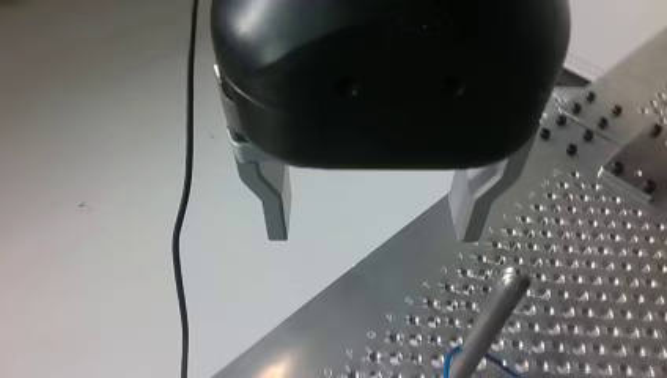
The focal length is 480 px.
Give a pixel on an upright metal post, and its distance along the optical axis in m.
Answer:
(494,318), 0.208 m

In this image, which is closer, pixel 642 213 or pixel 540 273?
pixel 540 273

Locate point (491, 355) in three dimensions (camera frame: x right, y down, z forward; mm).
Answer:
(105, 104, 329)

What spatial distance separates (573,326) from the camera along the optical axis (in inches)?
13.60

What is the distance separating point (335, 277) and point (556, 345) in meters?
0.16

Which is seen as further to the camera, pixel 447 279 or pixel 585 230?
pixel 585 230

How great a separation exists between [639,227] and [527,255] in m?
0.11

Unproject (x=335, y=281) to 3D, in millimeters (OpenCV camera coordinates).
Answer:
(-2, 59, 362)

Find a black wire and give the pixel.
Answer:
[186,196]

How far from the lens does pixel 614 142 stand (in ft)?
1.54

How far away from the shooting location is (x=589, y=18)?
66.2cm

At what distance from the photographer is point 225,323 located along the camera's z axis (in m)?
0.35

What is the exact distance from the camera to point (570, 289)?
0.36 m

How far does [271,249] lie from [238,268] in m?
0.03

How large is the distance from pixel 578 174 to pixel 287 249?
0.28 meters

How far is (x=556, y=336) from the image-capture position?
339 mm

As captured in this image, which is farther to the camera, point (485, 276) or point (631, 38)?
point (631, 38)

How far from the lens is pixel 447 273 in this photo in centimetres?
37.0

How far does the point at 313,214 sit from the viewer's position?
1.350 ft
